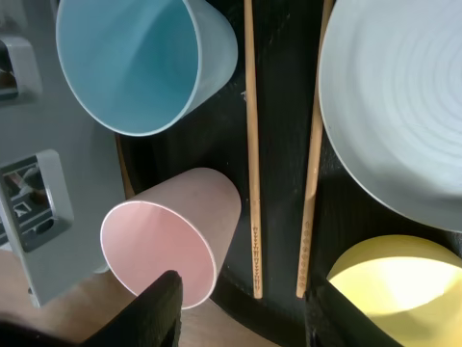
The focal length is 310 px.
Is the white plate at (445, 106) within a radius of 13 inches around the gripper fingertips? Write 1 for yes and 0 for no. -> 1
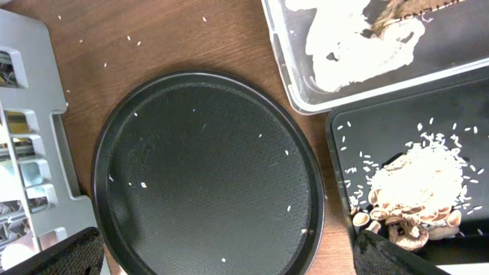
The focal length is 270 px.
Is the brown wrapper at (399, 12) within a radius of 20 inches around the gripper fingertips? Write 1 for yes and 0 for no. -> 1
